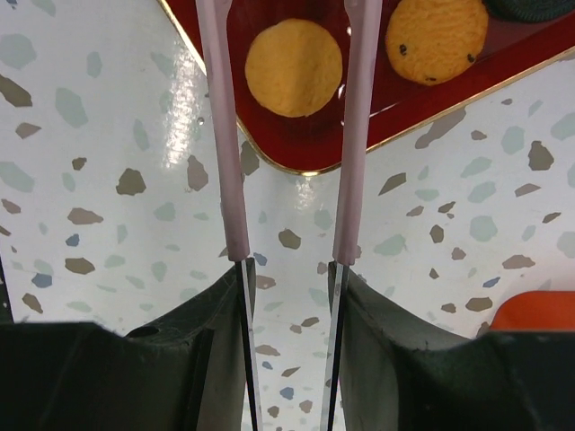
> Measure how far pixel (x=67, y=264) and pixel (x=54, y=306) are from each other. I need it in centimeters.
The estimated distance from pixel (x=54, y=306) to pixel (x=67, y=264) is 4.5cm.
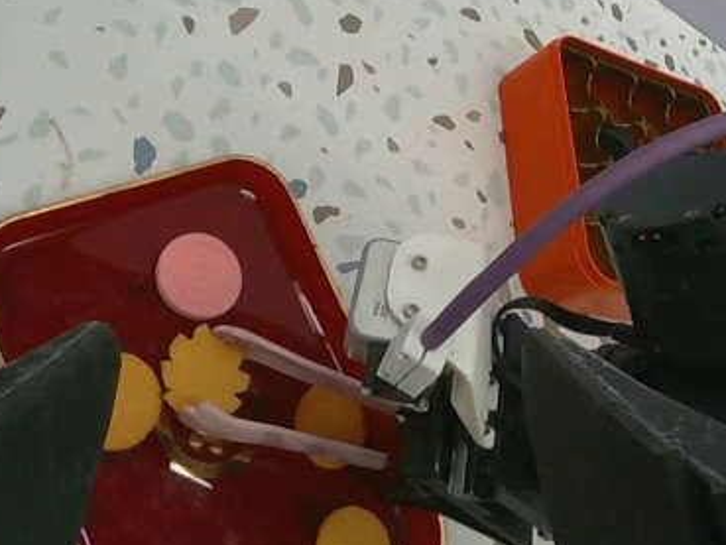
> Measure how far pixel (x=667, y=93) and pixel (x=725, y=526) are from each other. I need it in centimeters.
The estimated distance from pixel (x=725, y=526) to pixel (x=667, y=93) is 57.4cm.
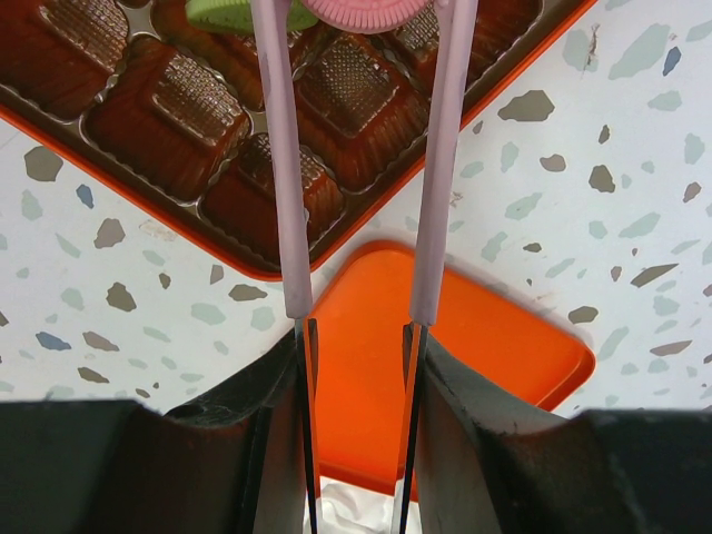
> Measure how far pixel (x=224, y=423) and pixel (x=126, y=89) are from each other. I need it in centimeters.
The estimated distance from pixel (x=126, y=89) to pixel (x=224, y=423) is 14.4cm.
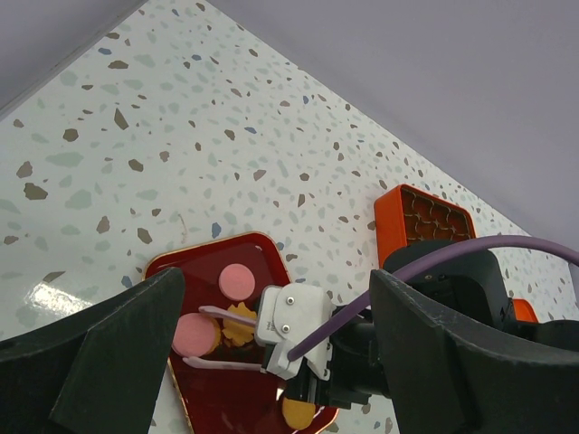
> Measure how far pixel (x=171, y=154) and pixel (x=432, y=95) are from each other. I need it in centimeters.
The estimated distance from pixel (x=432, y=95) to pixel (x=171, y=154) is 50.7cm.
